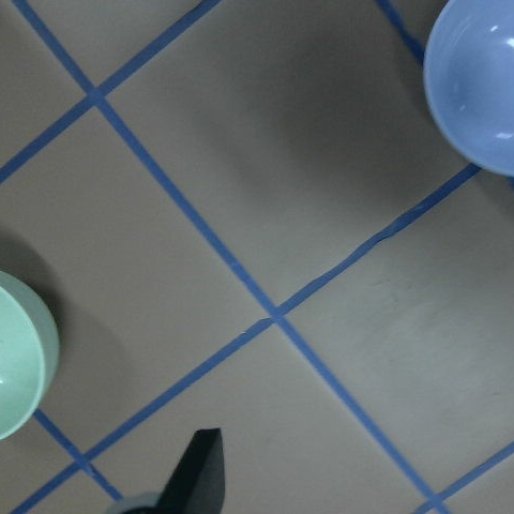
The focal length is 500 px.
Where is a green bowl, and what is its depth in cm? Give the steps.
Position in the image: (21, 327)
Opposite edges: (23, 283), (23, 424)
Size in pixels = 424 - 283 = 141 px
True size ~ 11.9 cm
Depth = focal length * true size / size in pixels = 500 * 11.9 / 141 = 42.2 cm
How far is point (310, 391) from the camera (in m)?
0.465
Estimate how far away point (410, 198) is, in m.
0.432
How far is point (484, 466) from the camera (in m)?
0.477
